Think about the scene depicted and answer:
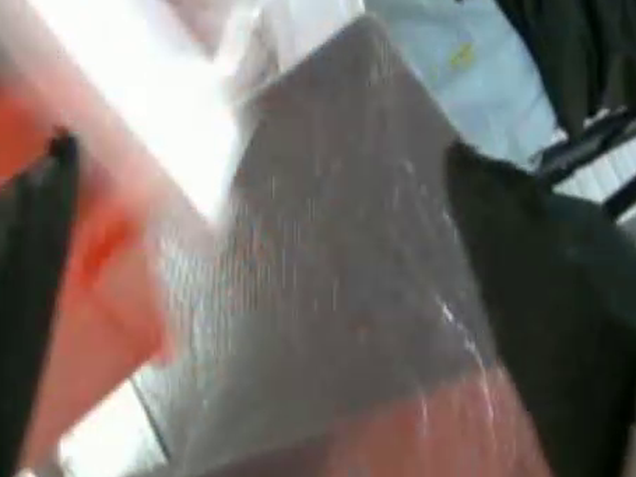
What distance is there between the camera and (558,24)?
2.662 ft

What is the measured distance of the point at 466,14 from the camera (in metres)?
0.826

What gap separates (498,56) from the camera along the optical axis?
2.742ft

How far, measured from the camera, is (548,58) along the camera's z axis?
2.720 ft

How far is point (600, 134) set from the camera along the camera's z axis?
3.014 ft

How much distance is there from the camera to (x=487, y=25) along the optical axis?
2.706 ft
